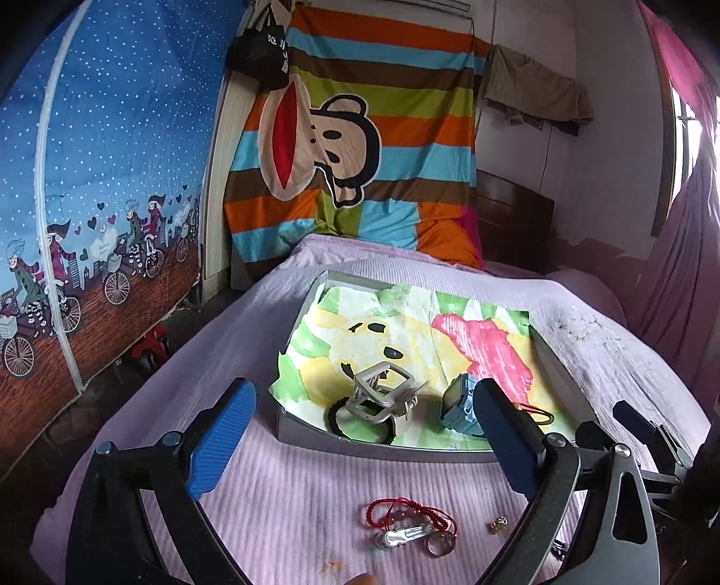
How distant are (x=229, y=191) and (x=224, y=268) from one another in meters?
0.41

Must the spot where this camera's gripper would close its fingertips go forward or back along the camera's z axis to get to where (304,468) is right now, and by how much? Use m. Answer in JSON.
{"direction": "forward", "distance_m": 0.030}

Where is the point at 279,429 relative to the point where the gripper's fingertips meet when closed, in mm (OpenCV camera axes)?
(-56, 51, 38)

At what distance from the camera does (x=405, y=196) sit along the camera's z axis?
4.206 ft

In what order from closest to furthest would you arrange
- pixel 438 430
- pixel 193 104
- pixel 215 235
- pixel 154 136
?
pixel 438 430, pixel 154 136, pixel 193 104, pixel 215 235

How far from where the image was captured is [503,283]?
536mm

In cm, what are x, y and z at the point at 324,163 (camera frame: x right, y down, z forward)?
(-17.8, -66.6, 119.0)

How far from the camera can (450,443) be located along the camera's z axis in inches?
8.13

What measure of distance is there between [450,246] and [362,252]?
43.2 centimetres

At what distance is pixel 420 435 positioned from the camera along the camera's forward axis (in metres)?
0.21

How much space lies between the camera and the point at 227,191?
1112 millimetres

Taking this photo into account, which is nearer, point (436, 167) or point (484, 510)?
point (484, 510)

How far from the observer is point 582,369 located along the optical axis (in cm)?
32.9

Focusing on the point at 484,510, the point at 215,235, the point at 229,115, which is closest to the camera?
the point at 484,510

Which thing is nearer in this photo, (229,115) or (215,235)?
(229,115)

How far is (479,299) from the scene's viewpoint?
0.46 metres

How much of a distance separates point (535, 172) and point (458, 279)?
150.9 cm

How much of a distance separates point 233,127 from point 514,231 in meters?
1.67

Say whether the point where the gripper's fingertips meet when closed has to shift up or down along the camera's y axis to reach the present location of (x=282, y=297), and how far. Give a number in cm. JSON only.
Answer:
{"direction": "up", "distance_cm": 4.4}

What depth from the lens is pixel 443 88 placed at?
47.09 inches

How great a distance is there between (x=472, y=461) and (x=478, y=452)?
2.3 centimetres

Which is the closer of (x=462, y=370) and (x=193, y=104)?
(x=462, y=370)

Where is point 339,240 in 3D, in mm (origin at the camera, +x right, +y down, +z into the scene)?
(-94, -265, 1133)

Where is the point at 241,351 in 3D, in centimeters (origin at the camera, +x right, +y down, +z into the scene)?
(-12.0, 4.8, 25.7)

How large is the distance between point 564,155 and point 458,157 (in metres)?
0.90

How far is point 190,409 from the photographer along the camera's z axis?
175 millimetres

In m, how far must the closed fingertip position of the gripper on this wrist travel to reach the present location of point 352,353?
0.15
